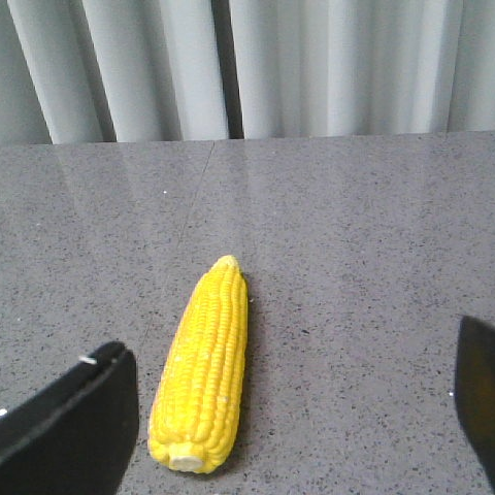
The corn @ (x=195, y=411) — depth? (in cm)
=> 28.0 centimeters.
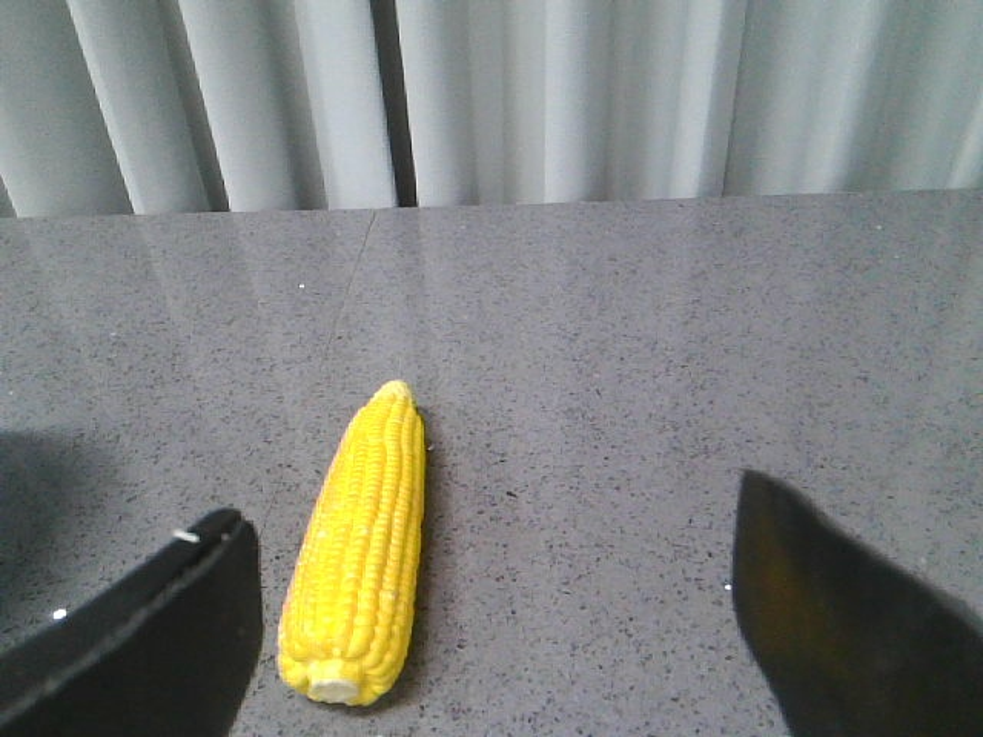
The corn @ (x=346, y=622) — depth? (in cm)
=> 27.8 centimeters.
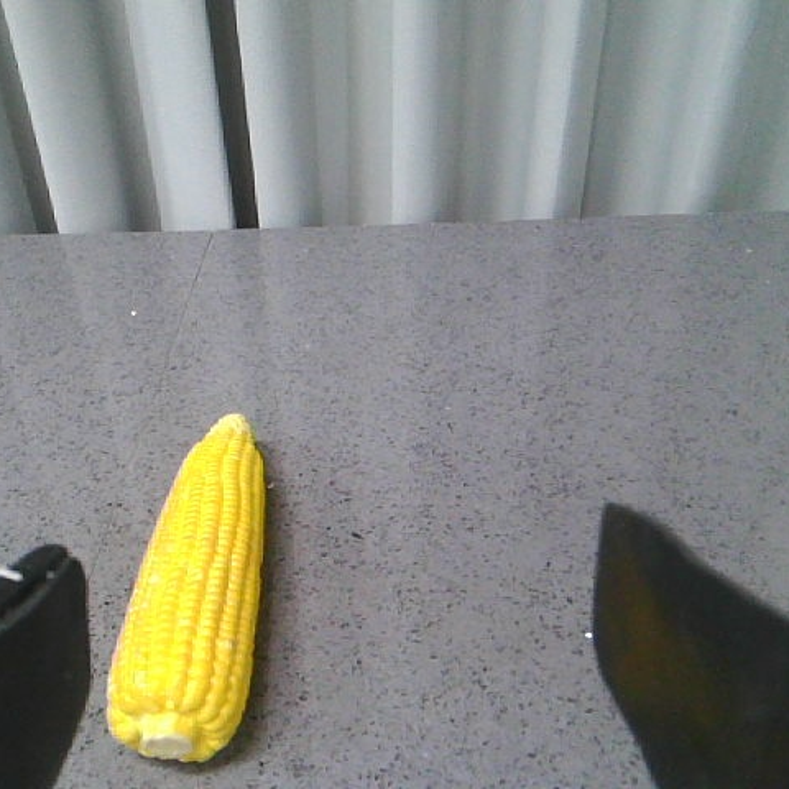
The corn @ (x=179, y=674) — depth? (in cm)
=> 28.0 centimeters.
